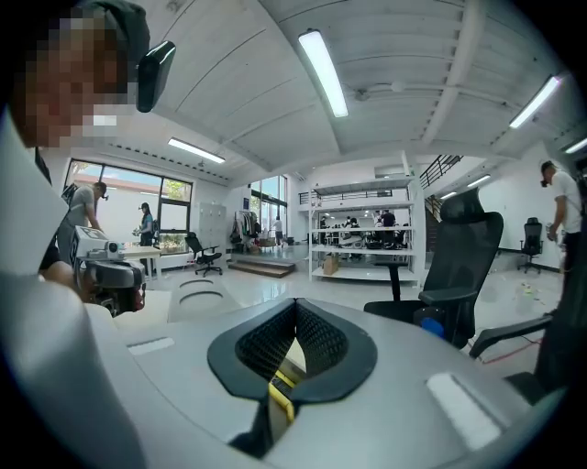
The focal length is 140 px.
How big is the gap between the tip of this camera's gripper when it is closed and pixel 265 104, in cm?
238.4

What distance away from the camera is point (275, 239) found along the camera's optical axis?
5.704 metres

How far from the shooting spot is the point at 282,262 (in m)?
3.476

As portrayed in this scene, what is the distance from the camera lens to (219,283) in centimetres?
247.1

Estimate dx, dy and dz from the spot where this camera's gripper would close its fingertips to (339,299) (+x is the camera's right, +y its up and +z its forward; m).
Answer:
(0.708, -0.982, 1.800)

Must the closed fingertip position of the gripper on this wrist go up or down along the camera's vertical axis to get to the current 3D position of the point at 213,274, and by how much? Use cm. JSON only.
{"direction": "down", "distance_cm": 96.5}

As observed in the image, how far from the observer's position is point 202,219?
10.792ft

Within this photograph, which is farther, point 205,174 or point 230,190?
point 230,190

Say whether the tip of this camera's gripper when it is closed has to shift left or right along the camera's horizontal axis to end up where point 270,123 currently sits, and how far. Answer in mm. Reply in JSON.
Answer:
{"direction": "left", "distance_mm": 376}

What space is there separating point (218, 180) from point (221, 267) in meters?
2.746

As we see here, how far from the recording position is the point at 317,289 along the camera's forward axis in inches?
90.61

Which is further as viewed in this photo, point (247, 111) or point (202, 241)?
point (202, 241)

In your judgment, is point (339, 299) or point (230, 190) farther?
point (230, 190)

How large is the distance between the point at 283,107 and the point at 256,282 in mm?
3079

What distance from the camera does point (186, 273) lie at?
9.243ft

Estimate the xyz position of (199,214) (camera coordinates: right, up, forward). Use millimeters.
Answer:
(-2455, 439, 3215)

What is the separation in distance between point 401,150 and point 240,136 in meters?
3.121

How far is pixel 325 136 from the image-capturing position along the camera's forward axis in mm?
2251

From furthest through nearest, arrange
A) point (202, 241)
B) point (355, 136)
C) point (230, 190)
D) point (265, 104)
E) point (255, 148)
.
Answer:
point (230, 190) > point (202, 241) > point (255, 148) > point (355, 136) > point (265, 104)

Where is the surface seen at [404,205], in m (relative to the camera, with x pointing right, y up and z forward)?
(1.807, 0.423, 1.890)

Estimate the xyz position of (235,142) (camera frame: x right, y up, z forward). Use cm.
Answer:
(-115.9, 178.5, 237.3)

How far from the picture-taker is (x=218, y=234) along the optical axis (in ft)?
12.340

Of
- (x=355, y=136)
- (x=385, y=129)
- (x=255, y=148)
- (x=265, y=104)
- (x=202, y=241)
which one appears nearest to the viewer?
(x=265, y=104)

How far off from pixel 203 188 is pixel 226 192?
0.834 metres

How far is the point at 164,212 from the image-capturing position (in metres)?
2.928

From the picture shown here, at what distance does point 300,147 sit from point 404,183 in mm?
2112

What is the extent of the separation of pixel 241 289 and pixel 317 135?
315.1cm
